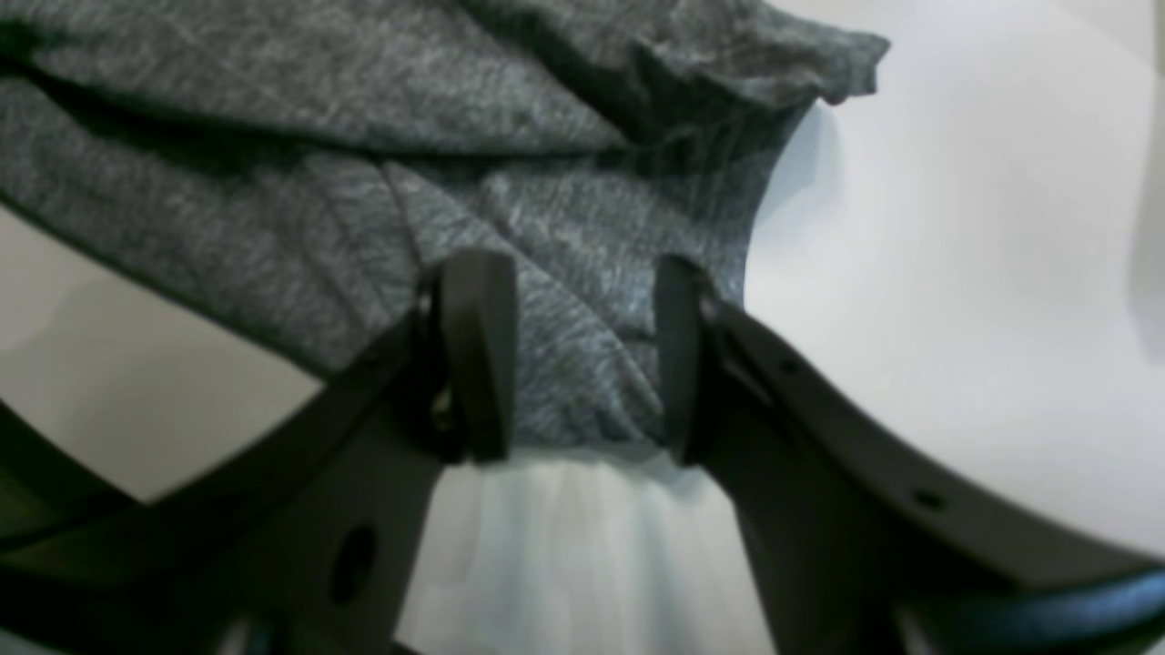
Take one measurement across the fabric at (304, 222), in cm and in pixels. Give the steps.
Physical span ~ 21.7 cm
Edge pixels: (35, 222), (750, 222)
Apparent span = 750 - 35 = 715 px
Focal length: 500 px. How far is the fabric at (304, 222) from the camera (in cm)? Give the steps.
Depth = focal length * physical span / apparent span = 500 * 21.7 / 715 = 15.2 cm
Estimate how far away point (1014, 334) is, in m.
0.19
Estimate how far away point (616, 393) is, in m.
0.15
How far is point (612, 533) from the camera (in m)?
0.16
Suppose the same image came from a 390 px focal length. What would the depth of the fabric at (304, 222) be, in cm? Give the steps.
Depth = focal length * physical span / apparent span = 390 * 21.7 / 715 = 11.8 cm
